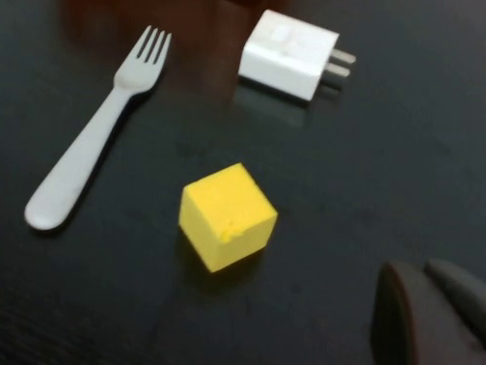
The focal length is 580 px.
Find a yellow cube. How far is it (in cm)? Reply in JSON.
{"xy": [229, 217], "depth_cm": 28.6}
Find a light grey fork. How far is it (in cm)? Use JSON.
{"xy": [50, 205], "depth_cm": 31.4}
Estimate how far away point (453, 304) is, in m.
0.096
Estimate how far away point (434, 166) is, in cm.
36.2
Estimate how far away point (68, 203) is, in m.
0.317
